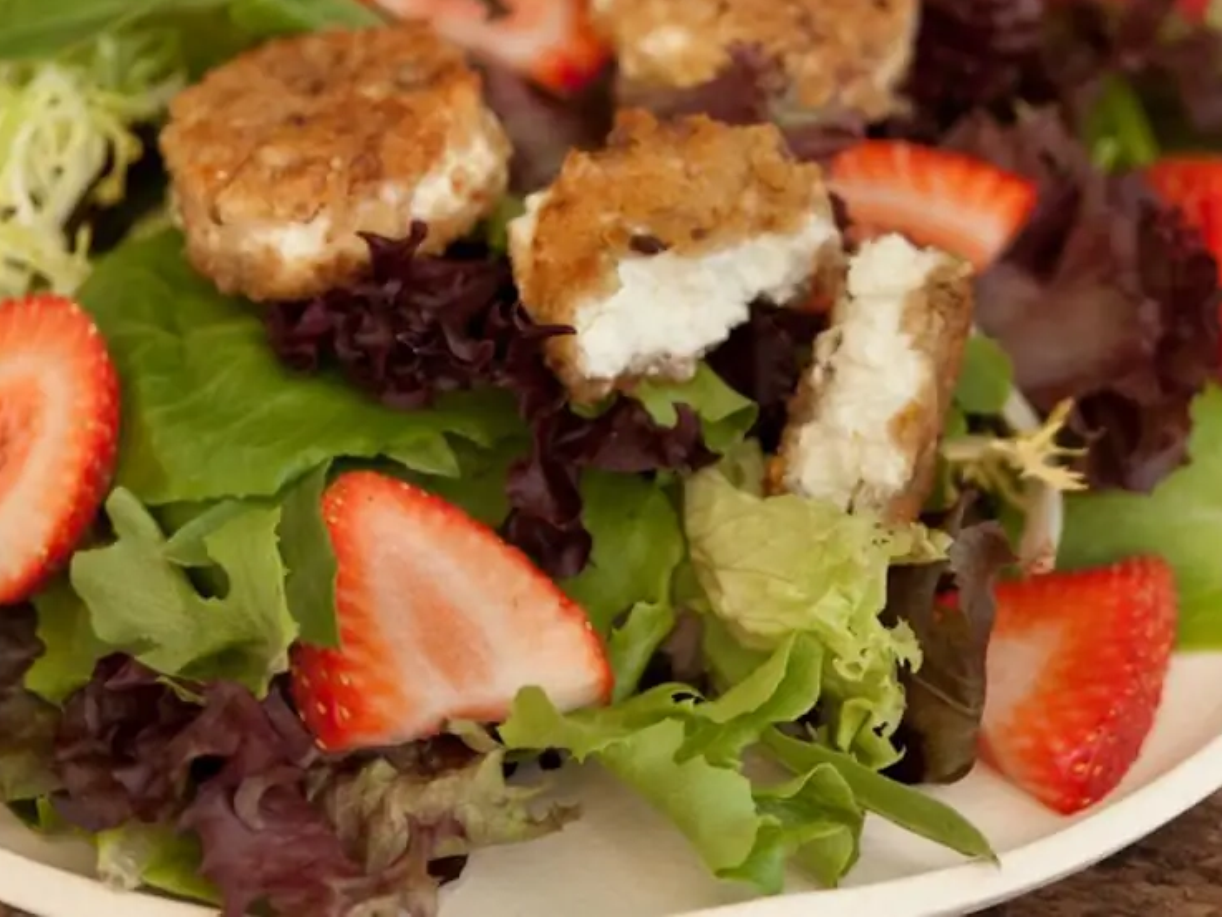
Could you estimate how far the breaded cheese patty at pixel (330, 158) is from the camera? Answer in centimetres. It's 37.4 cm away.
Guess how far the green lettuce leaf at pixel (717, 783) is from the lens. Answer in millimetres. Depth: 337 mm.
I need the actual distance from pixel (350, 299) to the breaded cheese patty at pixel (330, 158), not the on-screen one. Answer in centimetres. It's about 2.1 cm.
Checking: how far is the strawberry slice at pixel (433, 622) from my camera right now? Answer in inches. The depth is 13.7 in.
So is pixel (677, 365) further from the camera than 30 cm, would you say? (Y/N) Y
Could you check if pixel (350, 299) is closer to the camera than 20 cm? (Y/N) N
